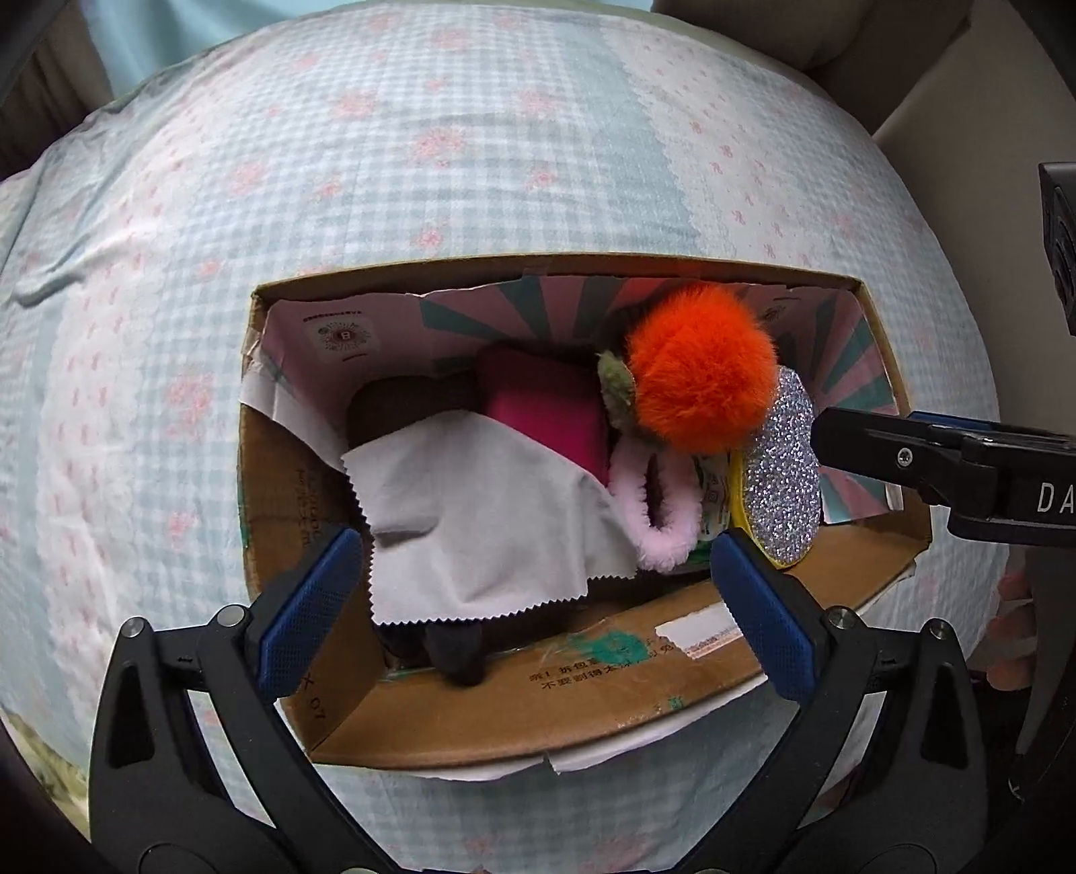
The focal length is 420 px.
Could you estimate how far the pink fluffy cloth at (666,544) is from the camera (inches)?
Maybe 7 in.
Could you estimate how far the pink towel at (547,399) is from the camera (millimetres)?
That's 192 mm.
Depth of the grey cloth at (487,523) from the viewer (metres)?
It's about 0.17 m away.
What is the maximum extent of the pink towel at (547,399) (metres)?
Around 0.07 m, longest side.
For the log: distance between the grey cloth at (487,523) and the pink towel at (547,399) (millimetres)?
The distance is about 63 mm.
